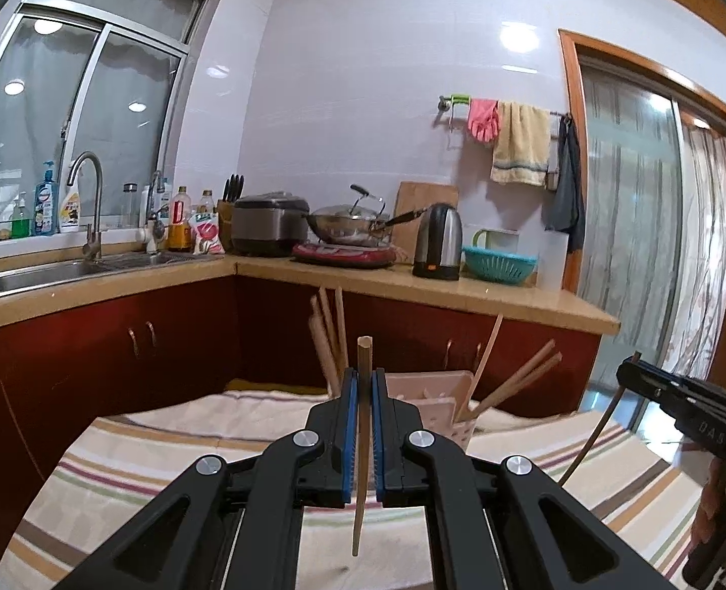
The point at (415,75) and the point at (470,250): distance in centimeters? Round it. 92
how far away is the point at (613,427) from the camera in this shot
(Unit: centimeters) Round it. 46
Is the point at (415,75) farther from the camera than the point at (561,405), or is it the other way around? point at (415,75)
